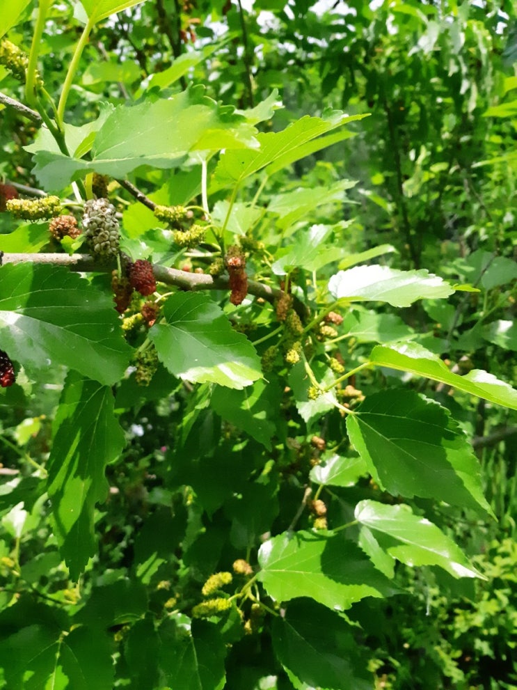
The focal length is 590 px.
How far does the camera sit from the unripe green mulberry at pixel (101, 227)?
21.7 cm.
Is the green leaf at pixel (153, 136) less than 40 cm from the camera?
Yep.
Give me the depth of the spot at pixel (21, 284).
20.2 cm.
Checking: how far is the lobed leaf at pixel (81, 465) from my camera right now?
23.7 cm.
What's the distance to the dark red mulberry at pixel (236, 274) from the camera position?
25.3 cm.
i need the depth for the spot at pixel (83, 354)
20.5 cm.
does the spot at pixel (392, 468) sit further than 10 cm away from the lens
Yep.
